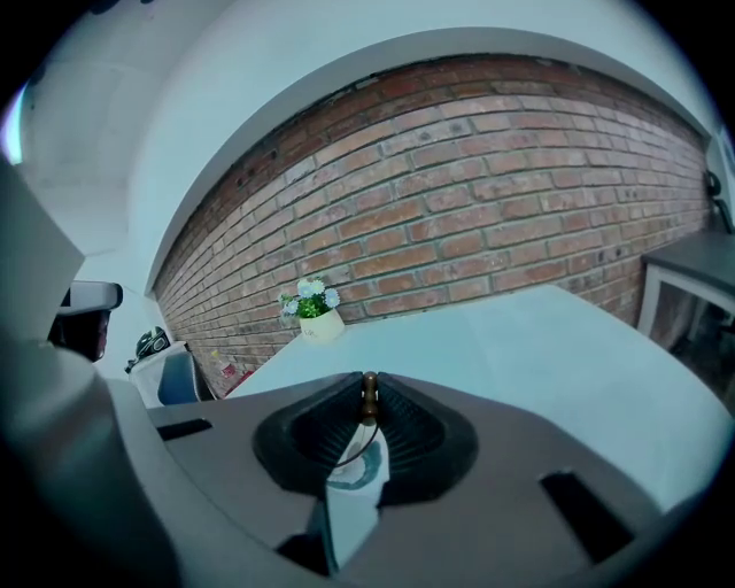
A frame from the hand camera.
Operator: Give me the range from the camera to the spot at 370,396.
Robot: The spot at 370,396 sits about 9.8 cm away.
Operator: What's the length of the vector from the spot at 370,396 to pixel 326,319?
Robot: Estimated: 37.5 cm.
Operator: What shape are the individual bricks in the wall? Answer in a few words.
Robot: Rectangular blocks
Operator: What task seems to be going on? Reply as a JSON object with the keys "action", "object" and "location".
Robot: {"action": "holding", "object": "small brown item", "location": "at a white table"}
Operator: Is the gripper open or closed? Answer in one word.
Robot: Closed
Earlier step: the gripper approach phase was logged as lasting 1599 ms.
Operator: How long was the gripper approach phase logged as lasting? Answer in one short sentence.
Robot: The approach phase lasted 1599 ms.
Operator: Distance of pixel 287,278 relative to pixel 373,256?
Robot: About 31.3 cm apart.
